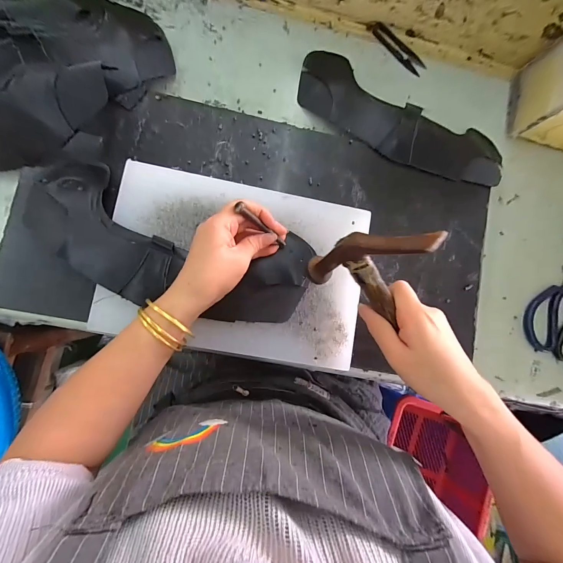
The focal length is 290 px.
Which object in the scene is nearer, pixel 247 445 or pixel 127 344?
pixel 247 445

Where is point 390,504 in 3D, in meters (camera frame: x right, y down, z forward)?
(0.072, 0.148, 0.192)

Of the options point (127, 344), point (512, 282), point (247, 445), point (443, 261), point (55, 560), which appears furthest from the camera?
point (512, 282)

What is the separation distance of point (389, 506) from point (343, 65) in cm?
52.8

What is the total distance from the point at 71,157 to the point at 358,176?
35.9 cm

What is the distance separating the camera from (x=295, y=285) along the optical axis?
13.31 inches

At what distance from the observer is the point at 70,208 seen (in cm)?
31.7

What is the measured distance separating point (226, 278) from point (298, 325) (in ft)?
0.36

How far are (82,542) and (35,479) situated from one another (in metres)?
0.10

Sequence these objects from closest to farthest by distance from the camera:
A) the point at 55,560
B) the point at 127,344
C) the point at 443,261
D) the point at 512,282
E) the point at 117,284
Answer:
the point at 55,560
the point at 127,344
the point at 117,284
the point at 443,261
the point at 512,282

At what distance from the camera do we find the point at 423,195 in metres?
0.40

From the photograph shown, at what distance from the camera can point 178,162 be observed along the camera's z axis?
0.36 m

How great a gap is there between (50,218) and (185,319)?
0.646 feet

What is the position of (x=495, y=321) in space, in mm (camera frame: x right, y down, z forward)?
(313, 59, 422)

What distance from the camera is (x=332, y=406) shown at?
1.261 feet

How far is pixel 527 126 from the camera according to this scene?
420 millimetres

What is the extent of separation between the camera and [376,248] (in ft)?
0.75

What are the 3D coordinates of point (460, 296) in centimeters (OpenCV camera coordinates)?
(24.0, 2.0, 38.7)

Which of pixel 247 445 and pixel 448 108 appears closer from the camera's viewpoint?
pixel 247 445

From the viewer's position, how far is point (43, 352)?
734 mm

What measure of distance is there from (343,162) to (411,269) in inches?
6.66

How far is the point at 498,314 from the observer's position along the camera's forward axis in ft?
1.39
